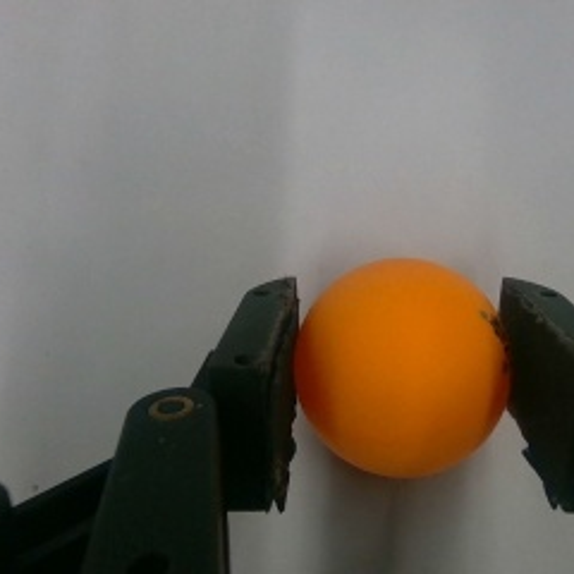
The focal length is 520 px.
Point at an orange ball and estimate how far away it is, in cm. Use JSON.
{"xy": [400, 367], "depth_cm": 7.3}
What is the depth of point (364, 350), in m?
0.075
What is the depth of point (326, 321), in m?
0.081
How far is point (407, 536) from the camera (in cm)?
11.8
